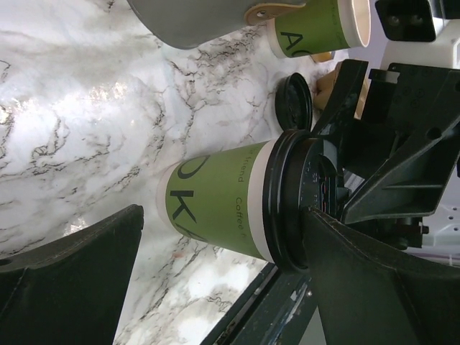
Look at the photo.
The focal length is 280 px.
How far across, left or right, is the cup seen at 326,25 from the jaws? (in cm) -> 11.4 cm right
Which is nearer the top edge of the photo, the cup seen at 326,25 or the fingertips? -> the cup seen at 326,25
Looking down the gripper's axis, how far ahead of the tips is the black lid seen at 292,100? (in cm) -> 26.4 cm
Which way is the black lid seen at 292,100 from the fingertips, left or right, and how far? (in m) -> 0.095 m right
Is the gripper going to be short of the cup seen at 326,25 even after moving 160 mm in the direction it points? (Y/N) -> Y
